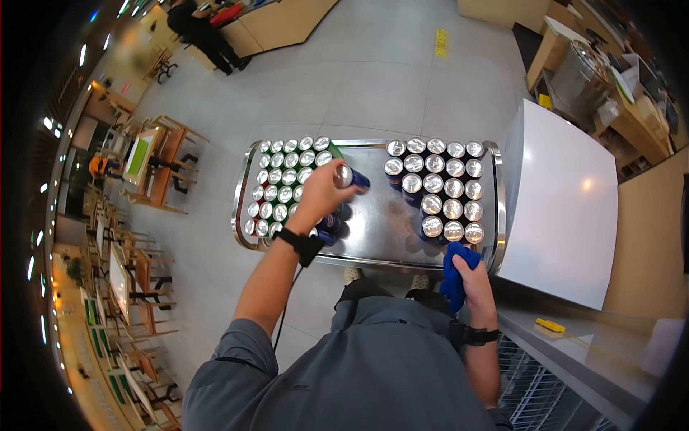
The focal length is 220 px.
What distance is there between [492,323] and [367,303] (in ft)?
1.108

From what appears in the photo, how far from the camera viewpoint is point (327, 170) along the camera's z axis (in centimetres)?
41.6

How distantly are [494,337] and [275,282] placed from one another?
1.421 ft

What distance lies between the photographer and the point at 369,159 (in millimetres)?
770

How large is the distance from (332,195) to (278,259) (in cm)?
15.9

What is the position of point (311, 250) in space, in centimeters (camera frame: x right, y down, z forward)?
(-10.5, 5.6, 44.5)

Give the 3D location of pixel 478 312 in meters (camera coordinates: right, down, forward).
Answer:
(0.228, 0.175, 0.372)

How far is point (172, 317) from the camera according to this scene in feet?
6.419

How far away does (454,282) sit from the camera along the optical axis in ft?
1.315

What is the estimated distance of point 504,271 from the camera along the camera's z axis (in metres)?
0.507

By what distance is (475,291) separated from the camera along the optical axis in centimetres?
37.8

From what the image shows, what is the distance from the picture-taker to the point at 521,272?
1.597 ft

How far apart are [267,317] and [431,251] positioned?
1.681 feet

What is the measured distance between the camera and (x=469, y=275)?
0.396 metres

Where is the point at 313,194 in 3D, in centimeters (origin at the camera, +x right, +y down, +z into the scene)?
(-9.2, -5.4, 40.5)

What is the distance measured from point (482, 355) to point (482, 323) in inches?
2.61

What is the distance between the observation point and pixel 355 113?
1646 mm
